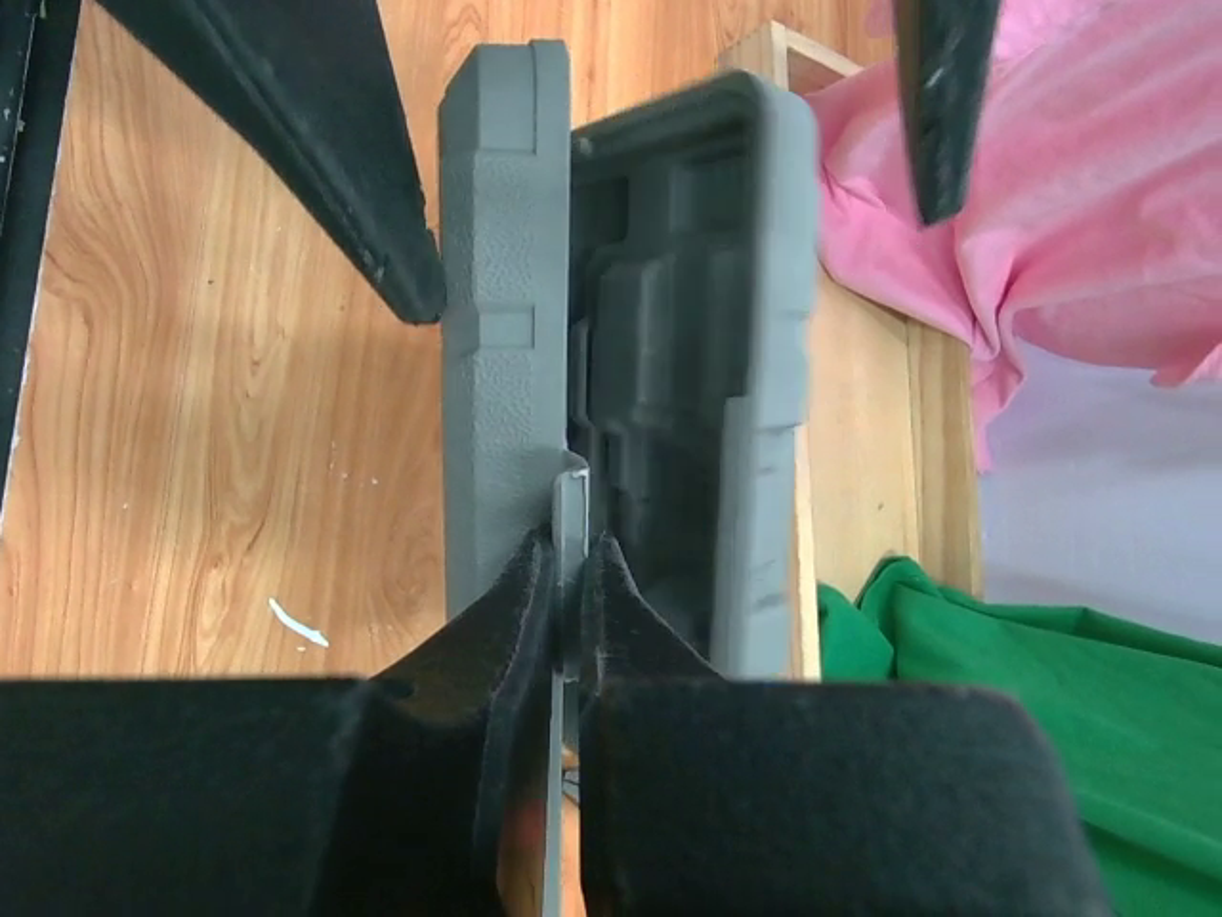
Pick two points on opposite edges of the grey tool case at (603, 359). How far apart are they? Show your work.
Real size ≈ 8.1 cm
Opposite edges: (443, 359), (804, 359)
Apparent size = 804 - 443 = 361 px
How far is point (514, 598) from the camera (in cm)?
10.5
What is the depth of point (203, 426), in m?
0.312
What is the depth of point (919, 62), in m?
0.098
